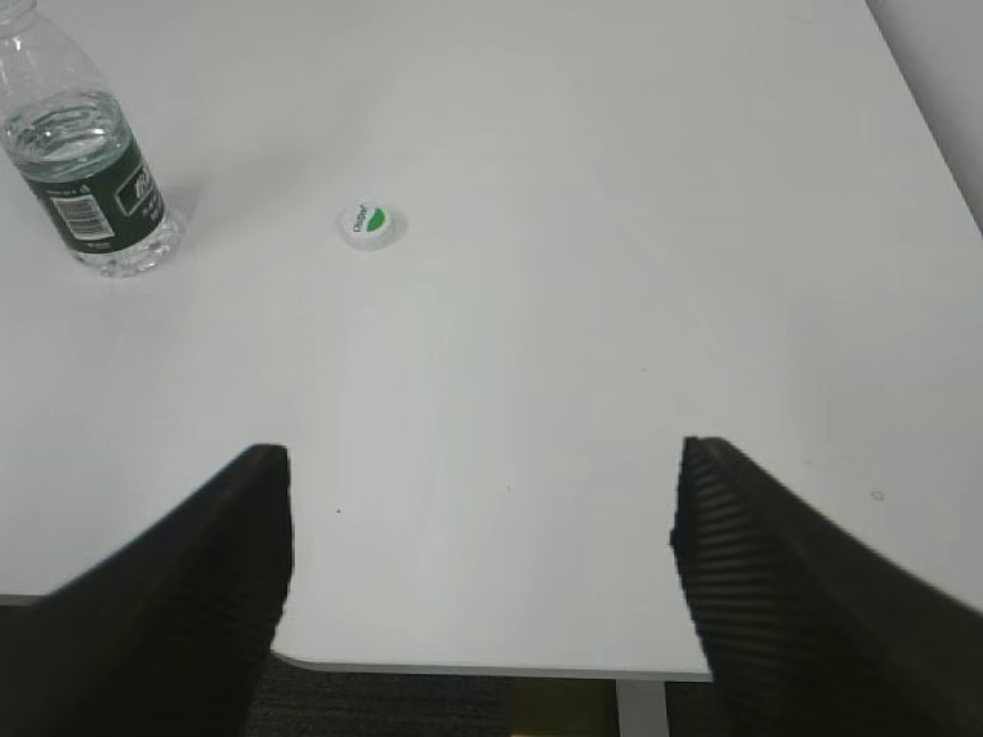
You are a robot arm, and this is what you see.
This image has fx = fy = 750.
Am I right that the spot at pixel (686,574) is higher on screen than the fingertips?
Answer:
No.
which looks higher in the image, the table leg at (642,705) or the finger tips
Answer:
In the image, the finger tips appear higher than the table leg at (642,705).
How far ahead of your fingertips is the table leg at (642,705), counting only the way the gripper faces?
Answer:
17.2 centimeters along the approach axis.
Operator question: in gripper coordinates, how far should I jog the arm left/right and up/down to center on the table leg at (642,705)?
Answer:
You'd move 8.1 centimeters to the right and 25.5 centimeters down.
